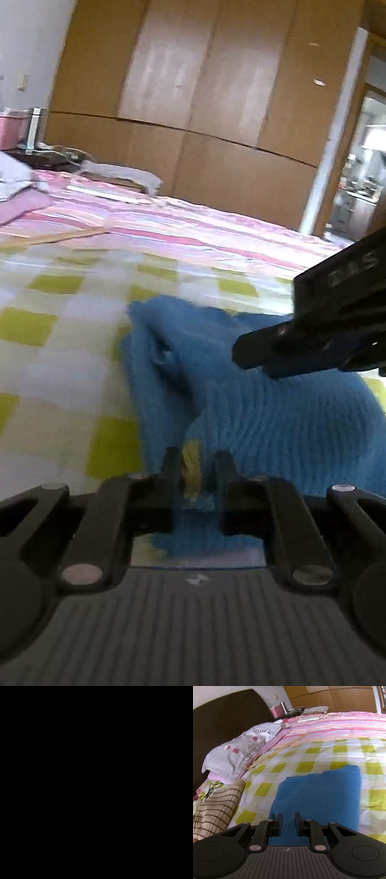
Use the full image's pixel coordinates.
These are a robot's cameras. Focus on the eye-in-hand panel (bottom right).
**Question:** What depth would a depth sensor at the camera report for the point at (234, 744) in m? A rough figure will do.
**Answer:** 0.54

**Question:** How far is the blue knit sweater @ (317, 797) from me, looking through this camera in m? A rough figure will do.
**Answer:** 0.17

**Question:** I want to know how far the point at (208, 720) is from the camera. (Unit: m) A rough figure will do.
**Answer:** 0.65

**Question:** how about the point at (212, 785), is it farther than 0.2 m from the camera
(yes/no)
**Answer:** Yes

